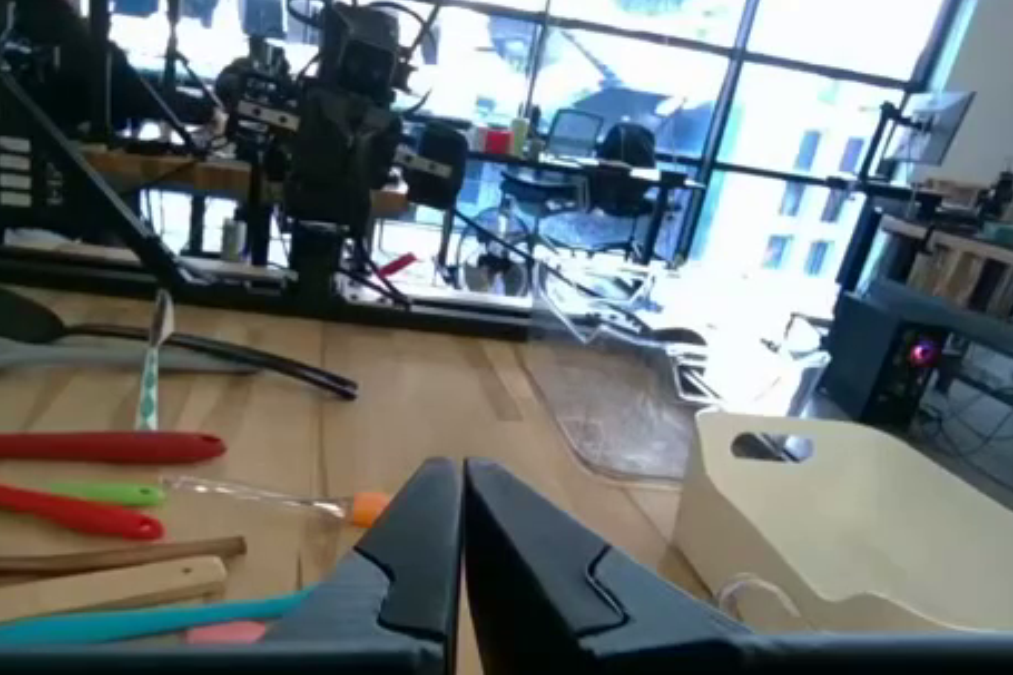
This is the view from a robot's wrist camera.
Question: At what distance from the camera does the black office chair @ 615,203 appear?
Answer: 170.6 inches

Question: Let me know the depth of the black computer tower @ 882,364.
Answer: 123.9 inches

